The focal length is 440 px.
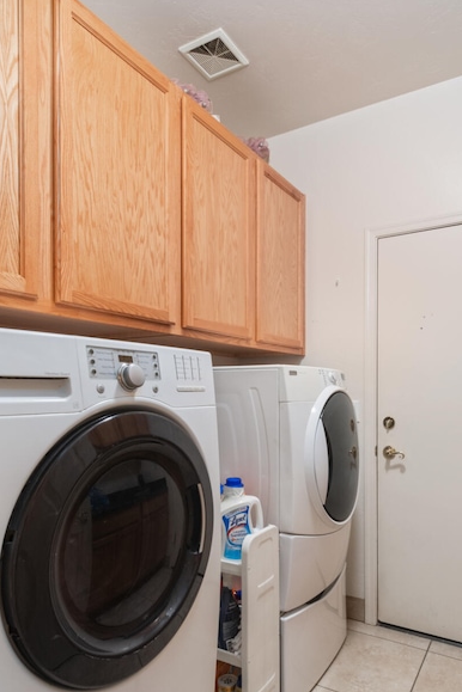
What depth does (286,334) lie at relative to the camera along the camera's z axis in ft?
7.49

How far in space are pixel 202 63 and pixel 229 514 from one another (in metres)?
1.90

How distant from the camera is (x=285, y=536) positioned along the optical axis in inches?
58.9

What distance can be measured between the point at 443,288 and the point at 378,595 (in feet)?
5.12

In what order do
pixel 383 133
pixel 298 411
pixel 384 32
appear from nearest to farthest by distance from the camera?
pixel 298 411, pixel 384 32, pixel 383 133

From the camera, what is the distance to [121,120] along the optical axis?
151 cm

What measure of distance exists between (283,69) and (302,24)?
0.85 ft

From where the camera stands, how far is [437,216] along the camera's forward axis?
2.14m

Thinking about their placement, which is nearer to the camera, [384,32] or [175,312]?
[175,312]

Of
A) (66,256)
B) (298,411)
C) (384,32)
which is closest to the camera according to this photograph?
(66,256)

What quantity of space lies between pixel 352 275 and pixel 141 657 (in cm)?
200

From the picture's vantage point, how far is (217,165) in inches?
75.2

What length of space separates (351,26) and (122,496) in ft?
6.47

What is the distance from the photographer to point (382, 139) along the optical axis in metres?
2.35

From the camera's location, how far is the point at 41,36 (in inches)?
52.0

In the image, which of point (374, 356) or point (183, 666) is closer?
point (183, 666)

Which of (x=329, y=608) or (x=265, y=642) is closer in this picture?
(x=265, y=642)

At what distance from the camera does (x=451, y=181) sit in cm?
214

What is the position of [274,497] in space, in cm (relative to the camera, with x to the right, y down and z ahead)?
(16, 56, 154)

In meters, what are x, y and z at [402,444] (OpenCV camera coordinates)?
(0.86, 0.50, 2.08)

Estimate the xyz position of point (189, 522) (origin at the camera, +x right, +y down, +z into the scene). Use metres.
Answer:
(-0.09, 0.42, 0.98)

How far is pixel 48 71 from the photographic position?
4.35 feet

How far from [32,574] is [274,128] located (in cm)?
255
